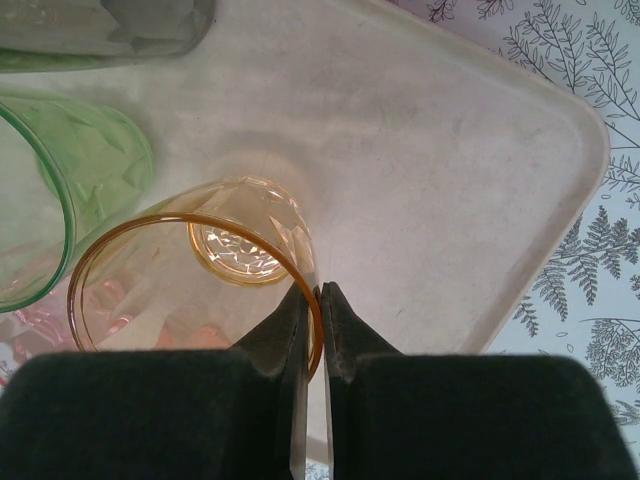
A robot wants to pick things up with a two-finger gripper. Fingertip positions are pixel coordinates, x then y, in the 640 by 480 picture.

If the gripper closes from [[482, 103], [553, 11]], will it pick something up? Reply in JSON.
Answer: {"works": false, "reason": "slips"}

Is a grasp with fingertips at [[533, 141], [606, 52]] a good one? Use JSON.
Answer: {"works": true}

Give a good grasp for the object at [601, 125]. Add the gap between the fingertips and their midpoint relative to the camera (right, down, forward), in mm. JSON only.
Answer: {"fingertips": [[553, 126], [598, 81]], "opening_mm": 27, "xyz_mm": [125, -66, 192]}

